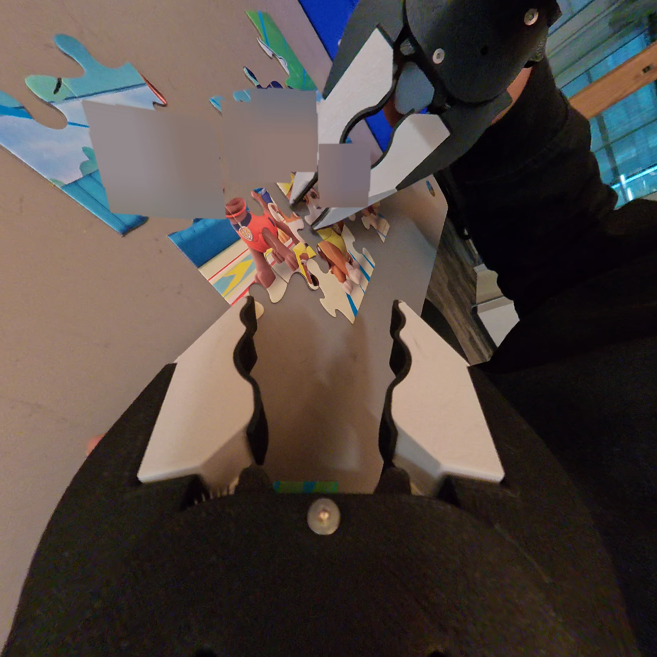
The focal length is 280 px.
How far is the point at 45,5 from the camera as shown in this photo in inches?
4.92

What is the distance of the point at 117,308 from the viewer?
11.1 centimetres

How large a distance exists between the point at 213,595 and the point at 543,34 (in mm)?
242

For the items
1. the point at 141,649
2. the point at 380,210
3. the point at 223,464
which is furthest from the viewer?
the point at 380,210

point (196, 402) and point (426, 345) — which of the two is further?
point (426, 345)

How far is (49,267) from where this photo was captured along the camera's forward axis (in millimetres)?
100

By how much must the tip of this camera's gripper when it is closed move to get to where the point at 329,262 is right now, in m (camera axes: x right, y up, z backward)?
(0.000, 0.039, -0.071)

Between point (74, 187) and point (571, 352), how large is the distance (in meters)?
0.325

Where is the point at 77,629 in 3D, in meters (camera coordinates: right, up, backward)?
(-0.035, -0.042, -0.038)

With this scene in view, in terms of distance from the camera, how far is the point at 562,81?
396.4 cm

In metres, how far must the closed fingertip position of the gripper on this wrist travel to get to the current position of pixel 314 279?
0.056

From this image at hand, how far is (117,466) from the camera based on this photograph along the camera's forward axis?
62mm

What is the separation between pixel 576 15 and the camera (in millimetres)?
3609

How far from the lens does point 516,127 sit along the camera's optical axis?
223 mm

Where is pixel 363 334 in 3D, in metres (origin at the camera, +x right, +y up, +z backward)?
(0.029, -0.005, -0.229)

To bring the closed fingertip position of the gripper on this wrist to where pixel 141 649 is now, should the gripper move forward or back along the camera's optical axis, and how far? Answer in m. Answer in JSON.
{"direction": "back", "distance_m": 0.116}

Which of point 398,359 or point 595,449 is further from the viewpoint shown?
point 595,449

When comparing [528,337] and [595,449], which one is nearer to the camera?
[595,449]

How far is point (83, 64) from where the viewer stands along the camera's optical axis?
130 millimetres

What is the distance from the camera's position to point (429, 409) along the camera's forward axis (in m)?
0.075

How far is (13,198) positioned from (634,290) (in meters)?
0.373

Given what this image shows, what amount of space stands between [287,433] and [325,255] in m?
0.138

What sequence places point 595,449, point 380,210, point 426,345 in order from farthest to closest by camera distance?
point 380,210
point 595,449
point 426,345

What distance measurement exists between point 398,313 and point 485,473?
73 mm

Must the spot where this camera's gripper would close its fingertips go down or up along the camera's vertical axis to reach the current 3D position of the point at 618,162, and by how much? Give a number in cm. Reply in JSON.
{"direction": "up", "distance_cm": 235.7}

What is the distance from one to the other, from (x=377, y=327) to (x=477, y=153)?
18.3 cm

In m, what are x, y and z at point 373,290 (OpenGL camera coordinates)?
(0.042, 0.036, -0.261)
